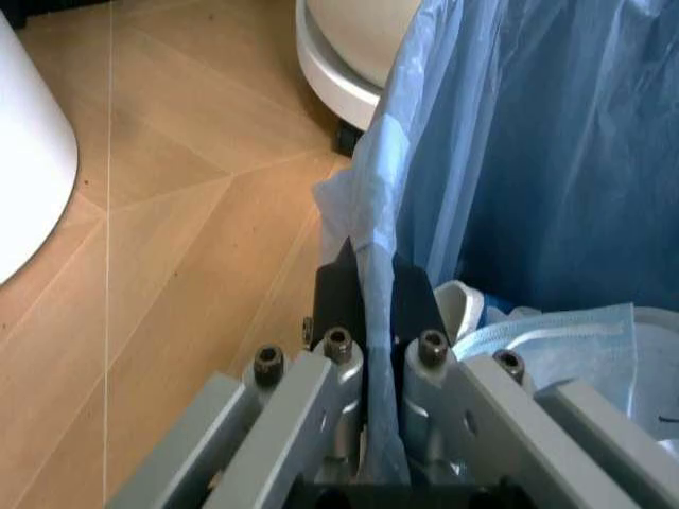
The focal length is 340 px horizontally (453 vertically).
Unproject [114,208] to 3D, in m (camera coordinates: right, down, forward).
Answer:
(-0.354, -0.055, 0.549)

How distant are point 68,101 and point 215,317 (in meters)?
0.45

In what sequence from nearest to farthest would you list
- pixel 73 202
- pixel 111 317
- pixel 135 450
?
pixel 135 450 → pixel 111 317 → pixel 73 202

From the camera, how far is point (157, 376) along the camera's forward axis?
17.79 inches

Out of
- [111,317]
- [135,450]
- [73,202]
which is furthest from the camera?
[73,202]

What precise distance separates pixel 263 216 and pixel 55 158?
31.7cm

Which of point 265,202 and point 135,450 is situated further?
point 265,202

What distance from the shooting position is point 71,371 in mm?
451

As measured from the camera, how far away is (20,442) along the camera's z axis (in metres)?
0.42

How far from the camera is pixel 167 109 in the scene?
2.084ft

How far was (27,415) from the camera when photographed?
16.89 inches

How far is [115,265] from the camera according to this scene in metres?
0.51

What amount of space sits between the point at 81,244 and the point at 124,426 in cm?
23.3

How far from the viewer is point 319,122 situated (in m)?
0.63

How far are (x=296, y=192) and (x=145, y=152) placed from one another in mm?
270

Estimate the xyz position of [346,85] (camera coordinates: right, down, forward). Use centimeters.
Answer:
(1.5, -19.0, 51.9)

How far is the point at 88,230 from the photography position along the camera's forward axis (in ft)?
1.75

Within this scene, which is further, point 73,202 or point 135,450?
point 73,202

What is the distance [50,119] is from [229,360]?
39.1 centimetres

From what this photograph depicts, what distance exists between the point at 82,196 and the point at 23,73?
143 millimetres

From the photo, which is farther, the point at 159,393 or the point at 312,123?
the point at 312,123

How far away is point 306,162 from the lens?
0.60 metres

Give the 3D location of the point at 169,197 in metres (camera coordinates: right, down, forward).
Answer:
(-0.271, -0.069, 0.561)
